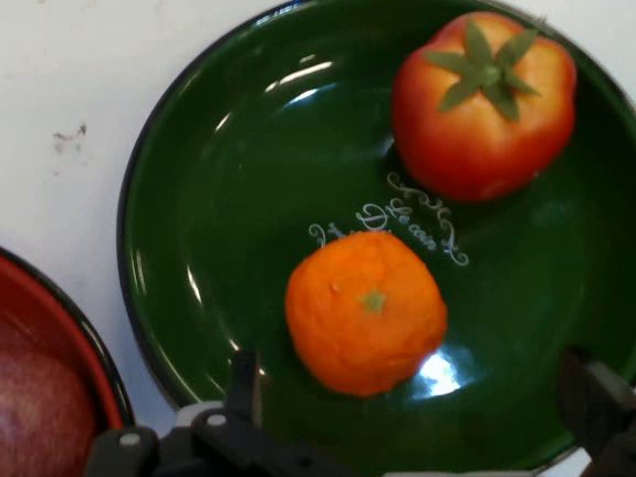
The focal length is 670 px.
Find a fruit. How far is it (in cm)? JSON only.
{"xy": [7, 431], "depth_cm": 23.6}
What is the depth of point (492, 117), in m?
0.254
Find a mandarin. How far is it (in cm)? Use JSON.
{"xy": [365, 312], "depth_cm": 24.3}
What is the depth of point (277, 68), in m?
0.325
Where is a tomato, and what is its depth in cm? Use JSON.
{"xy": [482, 105], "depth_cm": 25.4}
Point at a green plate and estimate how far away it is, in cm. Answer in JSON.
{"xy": [227, 207], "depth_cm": 31.4}
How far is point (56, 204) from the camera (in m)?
0.324
